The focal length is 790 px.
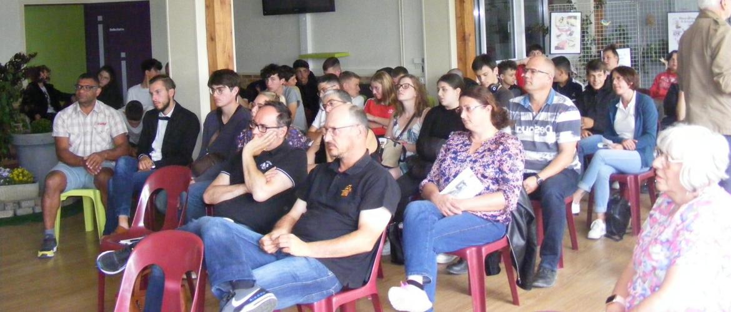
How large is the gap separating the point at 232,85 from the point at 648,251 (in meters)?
3.37

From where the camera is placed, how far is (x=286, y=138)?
13.0 feet

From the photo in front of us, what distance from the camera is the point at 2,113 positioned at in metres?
7.04

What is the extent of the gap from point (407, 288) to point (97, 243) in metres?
3.29

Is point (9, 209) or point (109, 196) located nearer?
point (109, 196)

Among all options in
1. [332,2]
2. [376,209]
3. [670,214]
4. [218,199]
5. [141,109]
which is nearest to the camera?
[670,214]

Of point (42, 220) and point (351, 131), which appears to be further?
point (42, 220)

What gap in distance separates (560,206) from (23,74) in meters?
5.36

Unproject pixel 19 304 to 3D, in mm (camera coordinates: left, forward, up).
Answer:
(1893, 4320, -815)

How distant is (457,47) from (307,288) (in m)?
5.13

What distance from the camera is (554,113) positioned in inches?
173

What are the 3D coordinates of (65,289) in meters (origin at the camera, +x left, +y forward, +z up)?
(1.73, 4.57, -0.78)

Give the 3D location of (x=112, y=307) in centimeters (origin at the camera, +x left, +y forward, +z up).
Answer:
(135, 419, -80)

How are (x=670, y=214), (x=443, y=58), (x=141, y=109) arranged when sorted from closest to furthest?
1. (x=670, y=214)
2. (x=141, y=109)
3. (x=443, y=58)

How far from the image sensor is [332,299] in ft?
9.88

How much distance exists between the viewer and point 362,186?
3.16 m

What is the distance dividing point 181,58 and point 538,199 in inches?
117

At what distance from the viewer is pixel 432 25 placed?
7.85 meters

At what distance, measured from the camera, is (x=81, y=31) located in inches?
504

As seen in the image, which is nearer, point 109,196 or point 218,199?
point 218,199

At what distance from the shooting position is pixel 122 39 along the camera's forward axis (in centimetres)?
1137

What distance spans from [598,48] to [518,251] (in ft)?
17.0

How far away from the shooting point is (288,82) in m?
7.21
